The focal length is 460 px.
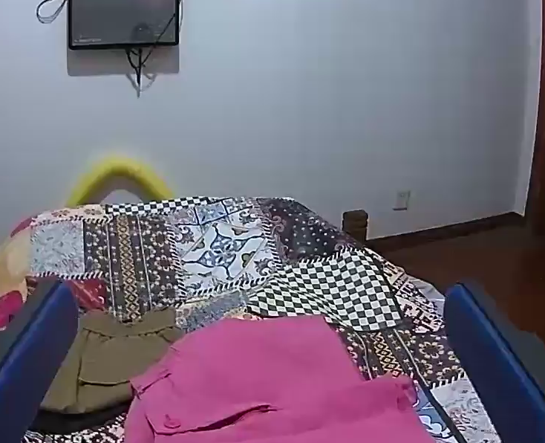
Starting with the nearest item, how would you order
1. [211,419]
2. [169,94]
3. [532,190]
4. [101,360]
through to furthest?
[211,419]
[101,360]
[169,94]
[532,190]

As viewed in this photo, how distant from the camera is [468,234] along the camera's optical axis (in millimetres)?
2334

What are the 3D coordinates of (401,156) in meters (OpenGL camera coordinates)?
(0.597, 0.290, -2.043)

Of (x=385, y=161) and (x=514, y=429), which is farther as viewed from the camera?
(x=385, y=161)

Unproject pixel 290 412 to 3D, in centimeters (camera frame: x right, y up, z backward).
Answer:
(2.1, -21.5, -48.2)

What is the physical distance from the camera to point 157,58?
1.55 metres

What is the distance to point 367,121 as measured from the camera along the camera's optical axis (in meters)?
1.92

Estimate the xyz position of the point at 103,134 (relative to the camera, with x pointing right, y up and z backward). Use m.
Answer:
(-0.624, 0.308, -1.586)

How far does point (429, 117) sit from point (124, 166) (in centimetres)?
137.6

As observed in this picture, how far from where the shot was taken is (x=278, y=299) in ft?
2.40

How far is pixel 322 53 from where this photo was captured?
5.721 feet

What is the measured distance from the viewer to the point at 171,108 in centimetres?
163.3

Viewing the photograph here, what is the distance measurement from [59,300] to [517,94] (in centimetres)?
258.8

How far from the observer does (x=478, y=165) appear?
2237 mm

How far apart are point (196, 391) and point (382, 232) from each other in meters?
1.77

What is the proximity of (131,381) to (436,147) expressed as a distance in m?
1.91

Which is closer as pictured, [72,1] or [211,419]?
[211,419]

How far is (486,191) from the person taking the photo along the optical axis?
2.32 meters

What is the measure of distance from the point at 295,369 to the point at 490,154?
2075 mm

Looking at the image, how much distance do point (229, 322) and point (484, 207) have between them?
2137mm

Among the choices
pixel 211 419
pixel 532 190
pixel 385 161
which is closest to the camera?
pixel 211 419

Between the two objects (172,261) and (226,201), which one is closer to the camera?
(172,261)

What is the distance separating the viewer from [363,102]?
1.88m
